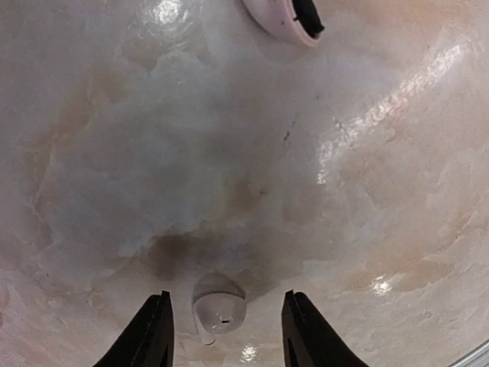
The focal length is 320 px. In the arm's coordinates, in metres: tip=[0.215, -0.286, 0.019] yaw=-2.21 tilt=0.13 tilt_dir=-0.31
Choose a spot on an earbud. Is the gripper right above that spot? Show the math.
Earbud: pixel (290, 18)
Spot straight below the gripper: (228, 282)
Gap right in the picture ≈ 0.015 m
Gap up in the picture ≈ 0.084 m
Picture right, in the arm's axes = (cos(yaw), sin(yaw)) = (cos(-2.21), sin(-2.21)) = (-0.597, -0.803)
Picture up, in the arm's axes = (-sin(yaw), cos(yaw)) = (0.803, -0.597)
Move = gap right * picture right + gap up * picture up = 0.015 * (-0.597, -0.803) + 0.084 * (0.803, -0.597) = (0.058, -0.062) m
New position = tip + move = (0.215, -0.286) + (0.058, -0.062) = (0.273, -0.348) m
Distance to move = sqrt(0.058^2 + (-0.062)^2) = 0.085 m
Lined up (within 0.02 m)? 0.085 >= 0.02, so no
